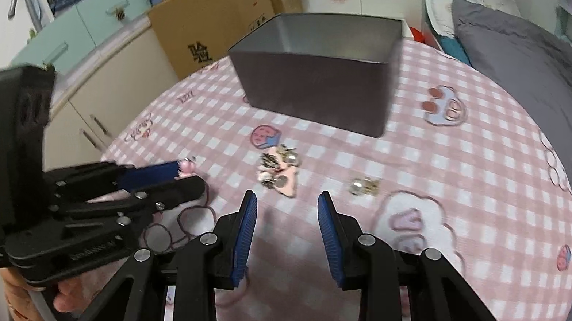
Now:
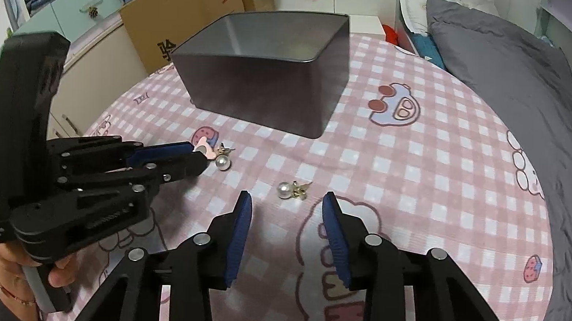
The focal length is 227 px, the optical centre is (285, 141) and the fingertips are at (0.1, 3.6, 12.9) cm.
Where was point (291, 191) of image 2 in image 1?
[364, 187]
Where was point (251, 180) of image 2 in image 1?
[320, 177]
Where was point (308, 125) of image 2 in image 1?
[372, 124]
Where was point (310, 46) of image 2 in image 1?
[369, 48]
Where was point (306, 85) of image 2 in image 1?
[374, 86]
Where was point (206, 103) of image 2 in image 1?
[263, 102]
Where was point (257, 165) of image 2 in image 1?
[325, 163]
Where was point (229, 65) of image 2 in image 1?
[290, 64]
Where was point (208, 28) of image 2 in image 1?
[261, 28]
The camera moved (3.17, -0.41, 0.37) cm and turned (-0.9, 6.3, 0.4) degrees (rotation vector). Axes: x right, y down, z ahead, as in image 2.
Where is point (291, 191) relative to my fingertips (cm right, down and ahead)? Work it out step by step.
Same point in image 1: (364, 187)
Lens distortion: too large to triangulate
Depth by eye ≈ 14.0 cm
Right of the camera = (x - centre x) × depth / focal length = (291 - 285) × 14.0 / 227 = 0.4 cm
Down from the camera = (y - centre y) × depth / focal length = (191 - 141) × 14.0 / 227 = 3.1 cm
Offset = (right, down, depth) - fingertips = (0.4, 3.1, 14.0) - (0.1, 3.6, 12.9) = (0.3, -0.5, 1.1) cm
Between the fingers? maybe
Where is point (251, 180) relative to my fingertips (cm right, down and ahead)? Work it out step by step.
Same point in image 1: (320, 177)
Lens distortion: small
Without the rotation = (320, 177) rotated by (0.9, -6.3, -0.4) degrees = (295, 173)
Shift in x = 295 - 251 = 44 px
Pixels from centre = 295 - 285 = 10 px
Depth = (focal length × move right - pixels from centre × move ahead) / shift = (227 × 3.17 - 10 × 0.37) / 44 = (719.59 - 3.7) / 44 = 715.89 / 44 = 16.3 cm
Right of the camera = (x - centre x) × depth / focal length = (251 - 285) × 16.3 / 227 = -2.4 cm
Down from the camera = (y - centre y) × depth / focal length = (180 - 141) × 16.3 / 227 = 2.8 cm
Offset = (right, down, depth) - fingertips = (-2.4, 2.8, 16.3) - (0.1, 3.6, 12.9) = (-2.5, -0.8, 3.4) cm
Between the fingers? no
